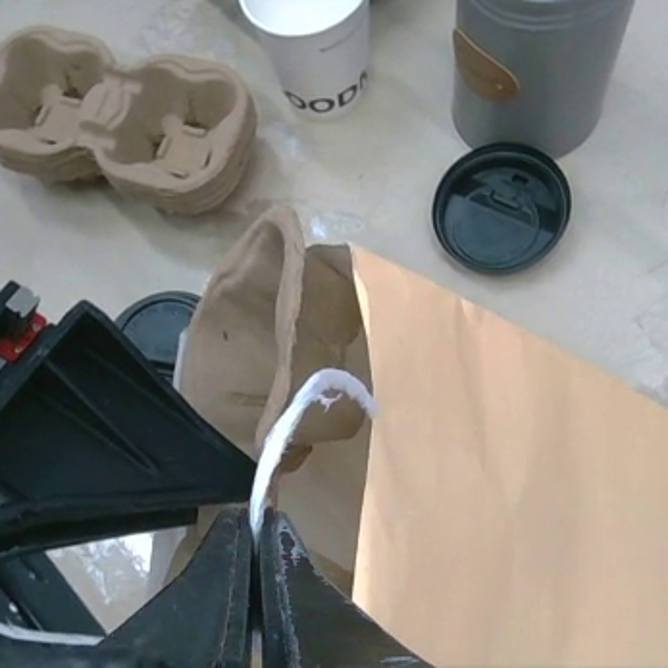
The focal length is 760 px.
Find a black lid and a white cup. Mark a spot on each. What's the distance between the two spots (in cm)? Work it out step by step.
Black lid: pixel (505, 197), depth ≈ 53.3 cm
White cup: pixel (308, 8), depth ≈ 50.1 cm
Difference in the image plane ≈ 18.2 cm
Depth difference = 53.3 - 50.1 = 3.2 cm
Total distance = sqrt(difference in the image plane^2 + depth difference^2) = sqrt(18.2^2 + 3.2^2) = 18.5 cm
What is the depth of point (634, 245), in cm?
51.4
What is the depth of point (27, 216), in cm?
62.4
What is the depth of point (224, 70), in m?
0.527
